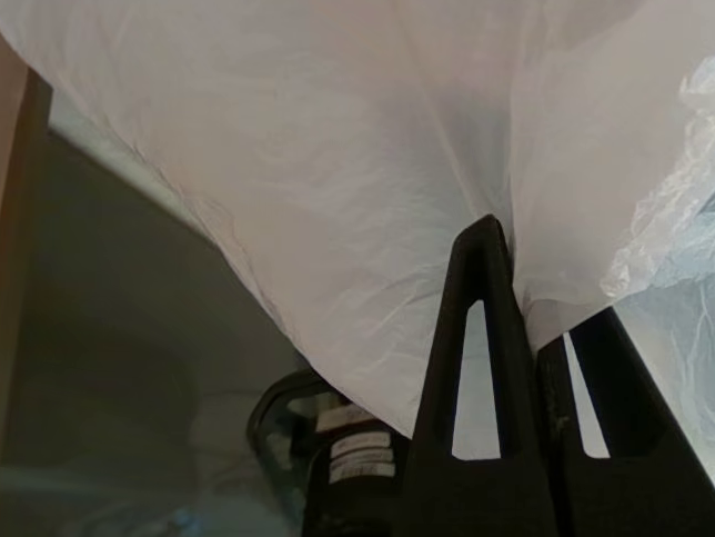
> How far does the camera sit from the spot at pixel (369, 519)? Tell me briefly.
About 40.5 centimeters from the camera.
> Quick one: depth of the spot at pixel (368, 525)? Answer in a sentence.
It's roughly 40.3 centimeters from the lens.
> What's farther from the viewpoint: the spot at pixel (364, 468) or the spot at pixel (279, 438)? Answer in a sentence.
The spot at pixel (279, 438) sits farther back.
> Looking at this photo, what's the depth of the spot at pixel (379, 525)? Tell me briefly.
Estimated at 40.4 centimeters.
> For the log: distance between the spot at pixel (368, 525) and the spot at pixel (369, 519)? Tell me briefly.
Approximately 0.3 centimeters.
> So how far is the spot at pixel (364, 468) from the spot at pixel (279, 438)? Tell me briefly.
approx 9.6 centimeters
